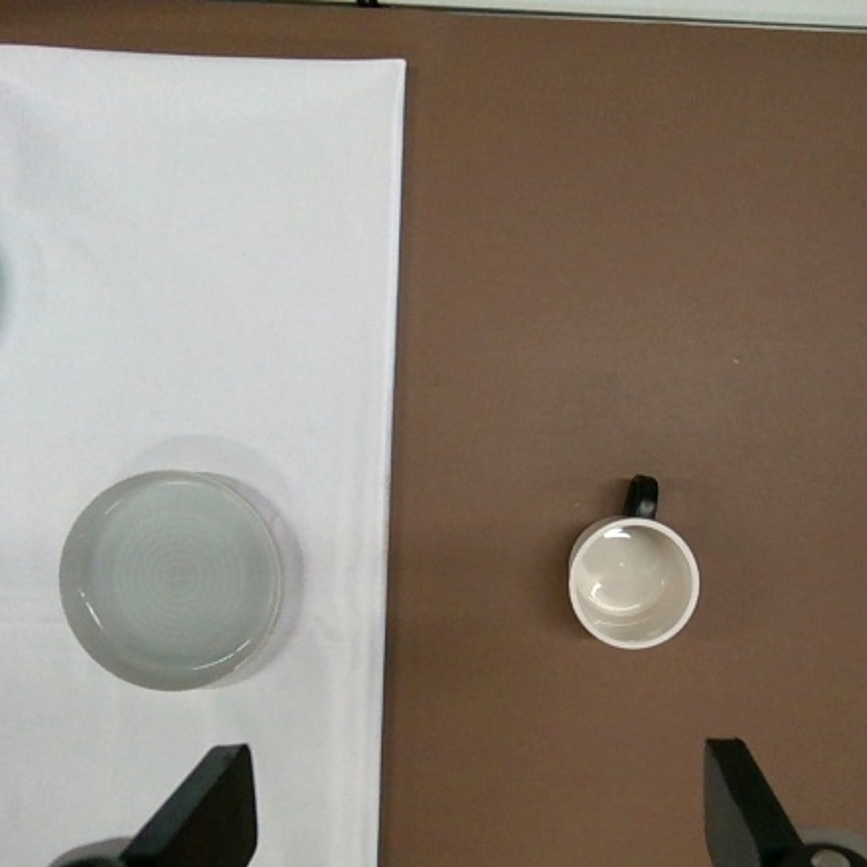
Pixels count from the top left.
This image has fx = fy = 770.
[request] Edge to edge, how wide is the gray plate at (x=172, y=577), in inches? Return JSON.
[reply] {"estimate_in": 7.6}
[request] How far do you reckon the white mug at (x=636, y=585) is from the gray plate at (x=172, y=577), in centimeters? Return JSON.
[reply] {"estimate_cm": 38.5}
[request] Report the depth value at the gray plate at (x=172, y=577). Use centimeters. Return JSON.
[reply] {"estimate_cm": 63.4}
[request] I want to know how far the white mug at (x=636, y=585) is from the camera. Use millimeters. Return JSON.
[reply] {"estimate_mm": 626}
